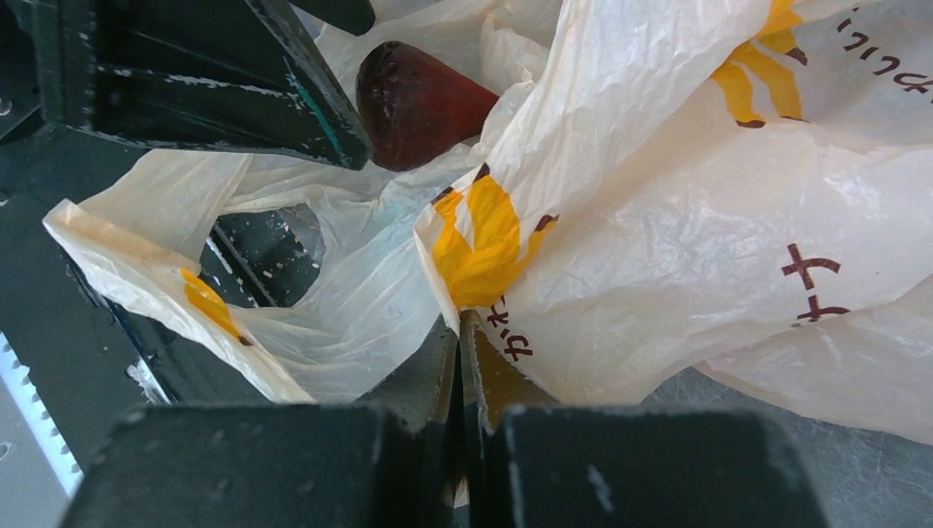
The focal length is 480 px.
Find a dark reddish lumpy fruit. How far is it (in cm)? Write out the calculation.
Position in the image: (426, 107)
Edge pixels: (383, 167), (441, 61)
Span in the image = √((441 - 383)² + (167 - 61)²) = 121 px
Real span ≈ 4.7 cm
Depth = focal length · real span / span in the image = 480 · 4.7 / 121 = 18.6 cm
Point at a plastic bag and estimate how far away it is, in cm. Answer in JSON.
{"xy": [684, 226], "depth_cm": 12.7}
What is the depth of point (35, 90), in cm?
26.9
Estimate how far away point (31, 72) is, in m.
0.269
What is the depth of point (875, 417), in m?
0.146
